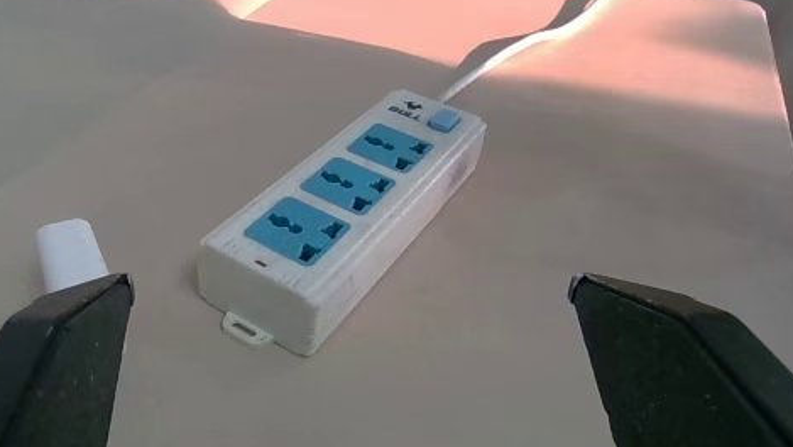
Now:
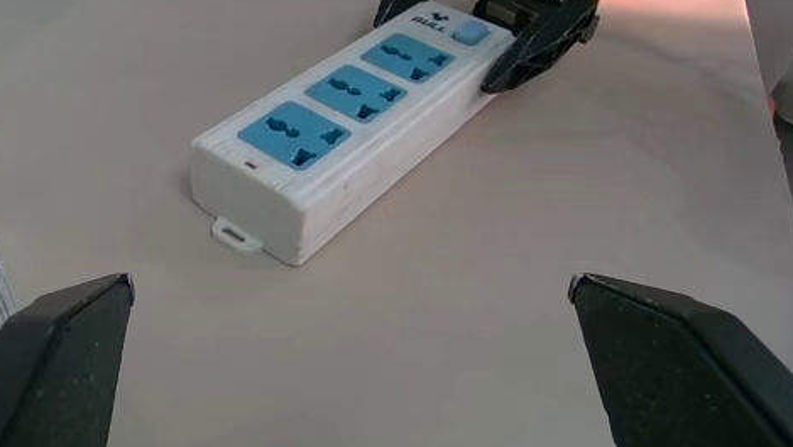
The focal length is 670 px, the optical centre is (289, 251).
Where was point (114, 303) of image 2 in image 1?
on the gripper
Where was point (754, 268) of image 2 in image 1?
hidden
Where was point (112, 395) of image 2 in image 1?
on the gripper
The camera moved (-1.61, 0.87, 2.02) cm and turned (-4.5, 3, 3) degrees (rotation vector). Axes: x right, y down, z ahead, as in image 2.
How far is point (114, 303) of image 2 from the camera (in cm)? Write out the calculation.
In image 1: it moves with the camera, so can't triangulate
Depth: about 9.3 cm
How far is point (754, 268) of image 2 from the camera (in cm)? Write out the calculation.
In image 1: hidden, so can't triangulate
Depth: about 27.0 cm
